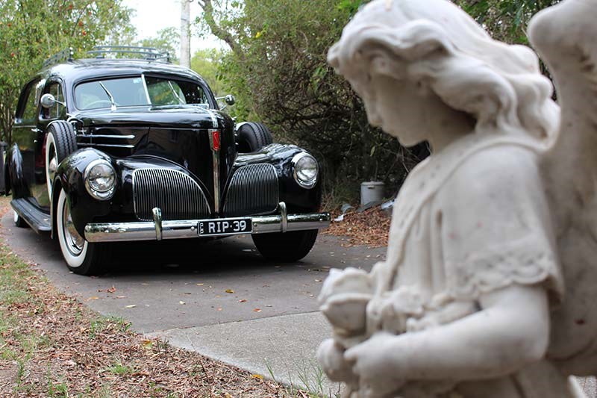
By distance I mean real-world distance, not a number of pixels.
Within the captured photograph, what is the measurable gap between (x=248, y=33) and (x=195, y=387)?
27.3ft

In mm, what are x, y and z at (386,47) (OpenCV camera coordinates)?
(154, -267, 1285)

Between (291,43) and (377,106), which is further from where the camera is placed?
(291,43)

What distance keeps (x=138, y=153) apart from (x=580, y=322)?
603 cm

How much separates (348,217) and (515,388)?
356 inches

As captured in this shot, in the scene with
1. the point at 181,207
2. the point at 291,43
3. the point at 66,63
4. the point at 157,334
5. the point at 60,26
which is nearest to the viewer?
the point at 157,334

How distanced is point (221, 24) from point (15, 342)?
8.09 meters

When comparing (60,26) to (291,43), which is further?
(60,26)

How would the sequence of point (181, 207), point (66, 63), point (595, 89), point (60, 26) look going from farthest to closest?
1. point (60, 26)
2. point (66, 63)
3. point (181, 207)
4. point (595, 89)

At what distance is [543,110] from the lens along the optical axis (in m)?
1.37

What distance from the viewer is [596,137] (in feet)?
4.10

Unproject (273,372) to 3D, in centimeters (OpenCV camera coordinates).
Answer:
(-13, 90, 379)

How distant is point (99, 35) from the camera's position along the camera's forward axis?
18.1 meters

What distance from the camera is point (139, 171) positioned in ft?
21.2

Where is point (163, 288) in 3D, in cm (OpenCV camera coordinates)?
(-112, 74, 603)

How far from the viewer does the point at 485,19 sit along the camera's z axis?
25.8 ft

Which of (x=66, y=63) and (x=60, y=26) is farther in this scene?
(x=60, y=26)

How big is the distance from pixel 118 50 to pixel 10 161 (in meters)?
2.11

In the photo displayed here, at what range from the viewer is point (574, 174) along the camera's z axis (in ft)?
4.19

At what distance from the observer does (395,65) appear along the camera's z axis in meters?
1.30

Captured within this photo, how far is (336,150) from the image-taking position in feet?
37.9

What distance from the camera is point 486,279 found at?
3.95 ft

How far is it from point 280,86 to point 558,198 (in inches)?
384
